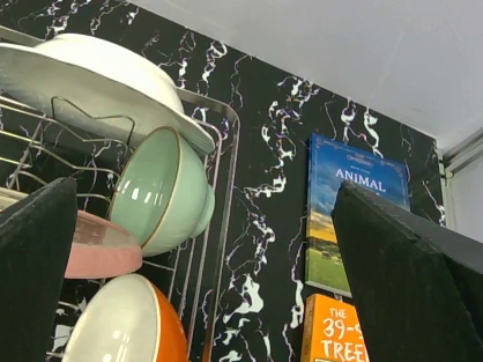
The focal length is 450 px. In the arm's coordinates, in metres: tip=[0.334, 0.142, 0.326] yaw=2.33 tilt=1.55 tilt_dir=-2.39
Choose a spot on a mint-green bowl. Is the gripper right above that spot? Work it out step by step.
Mint-green bowl: pixel (154, 191)
Where the gripper would land: (104, 360)
Gap right in the picture ~ 0.025 m
Gap up in the picture ~ 0.142 m
Picture right, in the arm's axes = (cos(yaw), sin(yaw)) = (cos(2.33), sin(2.33)) = (-0.688, 0.725)
Picture up, in the arm's axes = (-sin(yaw), cos(yaw)) = (-0.725, -0.688)
Move = gap right * picture right + gap up * picture up = 0.025 * (-0.688, 0.725) + 0.142 * (-0.725, -0.688) = (-0.120, -0.080) m
Target = tip + move = (0.334, 0.142) + (-0.120, -0.080) = (0.214, 0.062) m
Length of the move = sqrt((-0.120)**2 + (-0.080)**2) = 0.144 m
Lined up (within 0.02 m)? 0.144 >= 0.02, so no
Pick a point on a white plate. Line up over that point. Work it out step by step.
White plate: pixel (77, 54)
Where the gripper would land: (104, 360)
Gap right in the picture ~ -0.059 m
Gap up in the picture ~ 0.164 m
Picture right, in the arm's axes = (cos(yaw), sin(yaw)) = (cos(2.33), sin(2.33)) = (-0.688, 0.725)
Picture up, in the arm's axes = (-sin(yaw), cos(yaw)) = (-0.725, -0.688)
Move = gap right * picture right + gap up * picture up = -0.059 * (-0.688, 0.725) + 0.164 * (-0.725, -0.688) = (-0.078, -0.156) m
Target = tip + move = (0.334, 0.142) + (-0.078, -0.156) = (0.256, -0.014) m
Length of the move = sqrt((-0.078)**2 + (-0.156)**2) = 0.174 m
Lined up already (within 0.02 m)? 0.174 >= 0.02, so no
